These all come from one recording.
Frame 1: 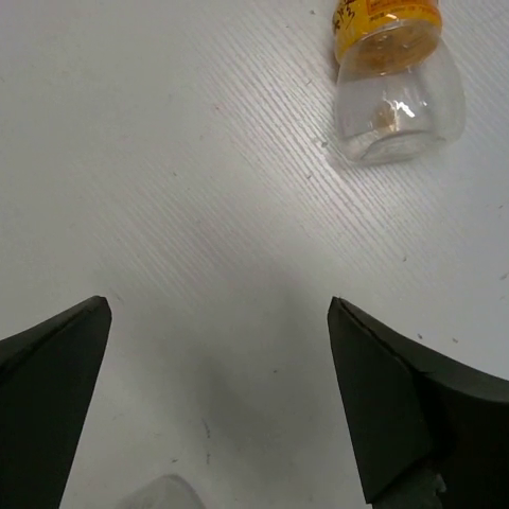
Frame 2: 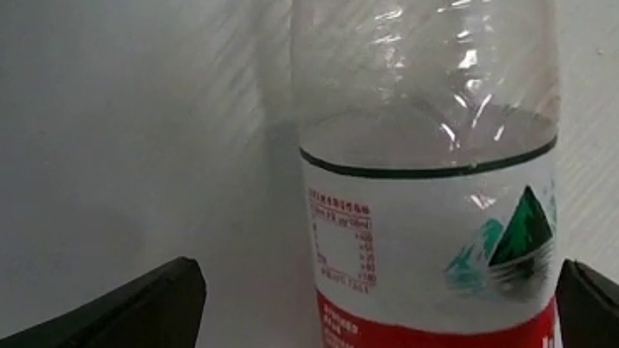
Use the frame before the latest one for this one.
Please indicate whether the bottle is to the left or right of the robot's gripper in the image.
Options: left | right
right
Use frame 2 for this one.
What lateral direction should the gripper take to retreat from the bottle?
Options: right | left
left
